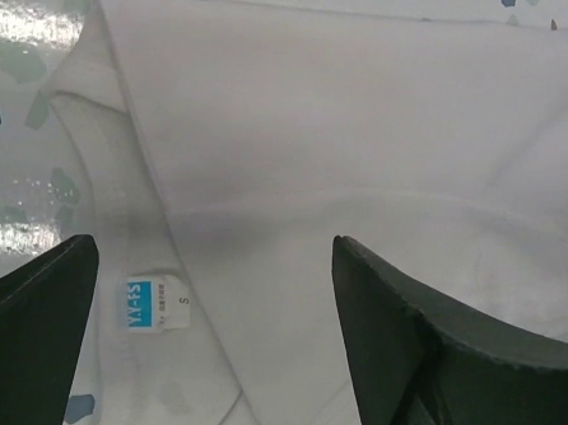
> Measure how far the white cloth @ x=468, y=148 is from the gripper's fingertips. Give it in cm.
Approx. 14.2 centimetres
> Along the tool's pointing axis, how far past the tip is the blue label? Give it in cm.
Approx. 1.8 centimetres
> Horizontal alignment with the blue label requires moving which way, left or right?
Left
